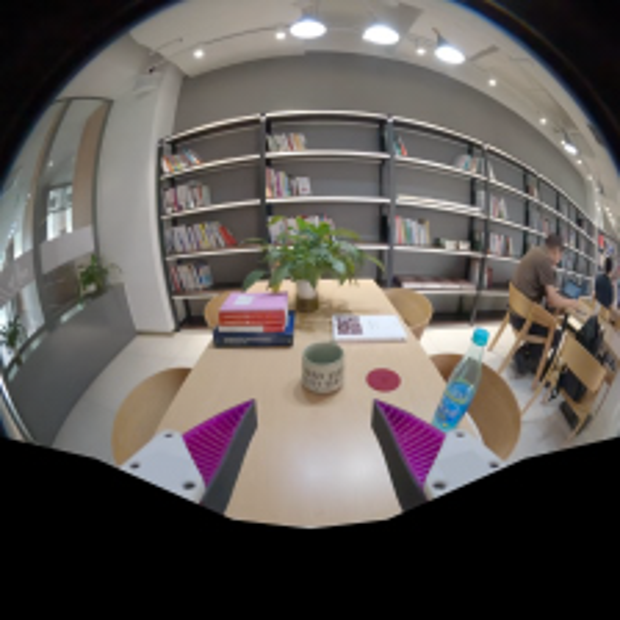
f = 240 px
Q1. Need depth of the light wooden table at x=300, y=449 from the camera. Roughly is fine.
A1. 39 centimeters.

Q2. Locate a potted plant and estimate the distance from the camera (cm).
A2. x=305, y=256, 82 centimeters

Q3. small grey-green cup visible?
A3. Yes.

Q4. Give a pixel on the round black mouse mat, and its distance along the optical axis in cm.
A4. Round black mouse mat not found.

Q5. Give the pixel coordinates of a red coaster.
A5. x=383, y=380

